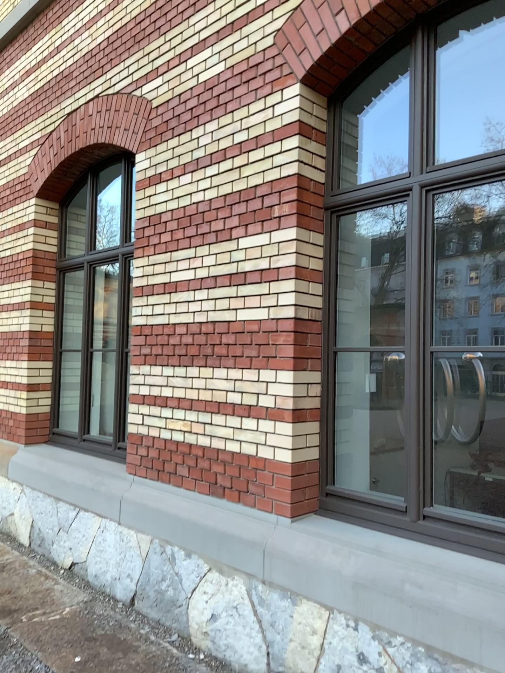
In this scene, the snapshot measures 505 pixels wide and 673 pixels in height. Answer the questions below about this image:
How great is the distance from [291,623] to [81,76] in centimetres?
447

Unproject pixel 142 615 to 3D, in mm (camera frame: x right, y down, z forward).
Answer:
(-695, 1817, 3545)

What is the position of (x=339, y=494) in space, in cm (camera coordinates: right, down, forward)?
(48, 90, 304)

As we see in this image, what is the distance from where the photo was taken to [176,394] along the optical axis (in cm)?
364

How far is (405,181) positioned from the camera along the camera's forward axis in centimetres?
280

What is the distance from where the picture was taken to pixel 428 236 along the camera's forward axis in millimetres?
2742

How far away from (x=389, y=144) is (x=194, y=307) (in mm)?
2553

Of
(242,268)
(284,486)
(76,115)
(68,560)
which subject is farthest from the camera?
(76,115)

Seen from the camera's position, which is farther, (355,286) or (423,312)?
(355,286)

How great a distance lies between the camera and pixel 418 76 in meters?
2.81

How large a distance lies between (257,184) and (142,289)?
4.18ft

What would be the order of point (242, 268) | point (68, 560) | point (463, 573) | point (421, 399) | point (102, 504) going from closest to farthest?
1. point (463, 573)
2. point (421, 399)
3. point (242, 268)
4. point (102, 504)
5. point (68, 560)

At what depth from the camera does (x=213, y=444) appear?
3367 millimetres

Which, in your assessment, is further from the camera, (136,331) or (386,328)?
(386,328)

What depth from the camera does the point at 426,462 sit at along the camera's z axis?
106 inches

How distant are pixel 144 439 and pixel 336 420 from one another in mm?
1387

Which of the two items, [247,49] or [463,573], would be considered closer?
[463,573]

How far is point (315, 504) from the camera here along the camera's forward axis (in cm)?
299

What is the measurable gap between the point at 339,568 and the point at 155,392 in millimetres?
1779

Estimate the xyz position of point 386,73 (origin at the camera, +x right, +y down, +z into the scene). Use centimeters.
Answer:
(74, -140, 305)

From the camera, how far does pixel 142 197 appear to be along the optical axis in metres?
4.07

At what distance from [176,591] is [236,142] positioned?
2.73 meters

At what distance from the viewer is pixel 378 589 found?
7.90ft
